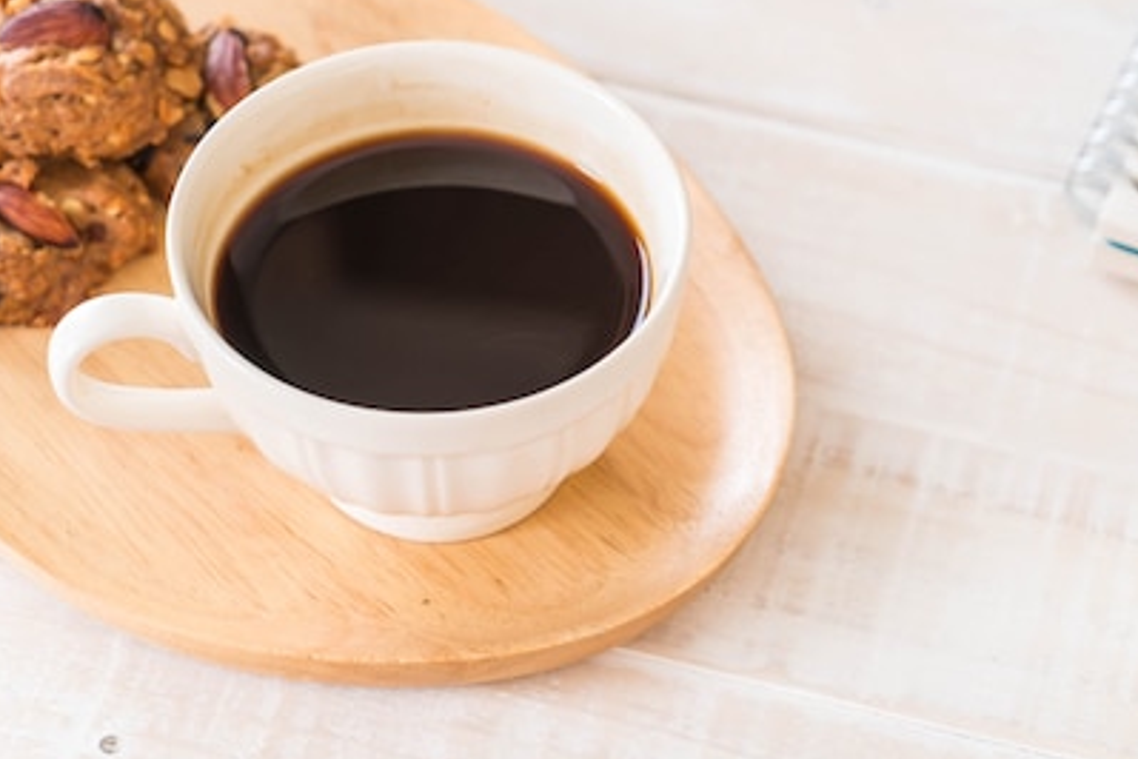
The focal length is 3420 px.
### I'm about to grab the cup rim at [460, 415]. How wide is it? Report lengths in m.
0.09 m

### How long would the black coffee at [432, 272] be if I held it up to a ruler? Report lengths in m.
0.08 m

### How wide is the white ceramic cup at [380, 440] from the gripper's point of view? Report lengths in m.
0.09 m

